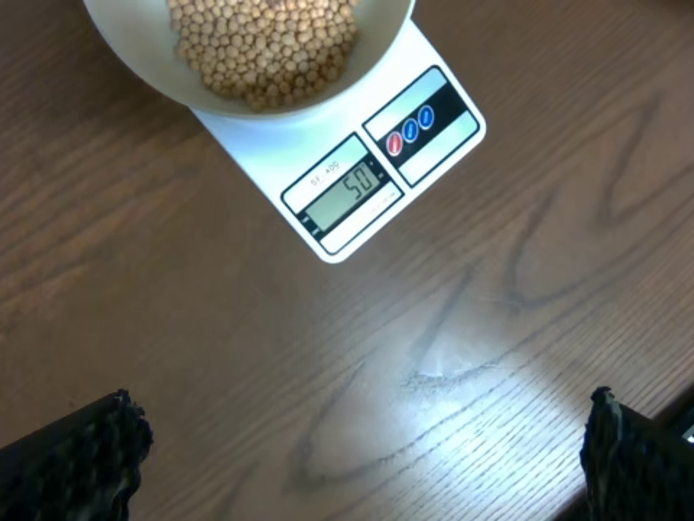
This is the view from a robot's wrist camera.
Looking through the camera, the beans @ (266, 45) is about 28.4 cm away.
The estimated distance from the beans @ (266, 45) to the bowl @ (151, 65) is 7.0 cm.
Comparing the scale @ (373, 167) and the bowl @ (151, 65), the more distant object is the scale.
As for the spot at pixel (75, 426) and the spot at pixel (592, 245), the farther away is the spot at pixel (592, 245).
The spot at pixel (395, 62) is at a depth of 31.4 cm.
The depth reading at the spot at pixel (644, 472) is 7.7 cm.
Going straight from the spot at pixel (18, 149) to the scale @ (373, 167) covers 23.9 cm.
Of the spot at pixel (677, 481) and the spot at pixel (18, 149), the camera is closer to the spot at pixel (677, 481).
